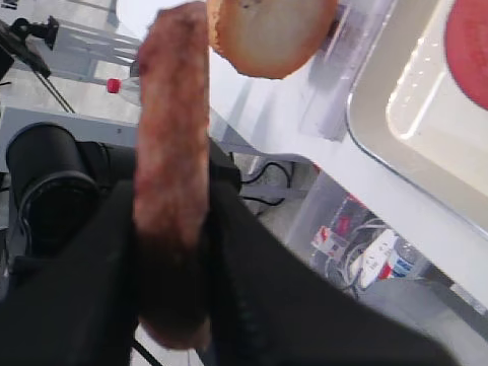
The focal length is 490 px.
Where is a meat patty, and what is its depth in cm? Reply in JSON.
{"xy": [172, 204], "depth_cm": 8.9}
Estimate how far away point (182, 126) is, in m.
0.09
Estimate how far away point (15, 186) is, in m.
0.39
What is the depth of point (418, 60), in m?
0.29
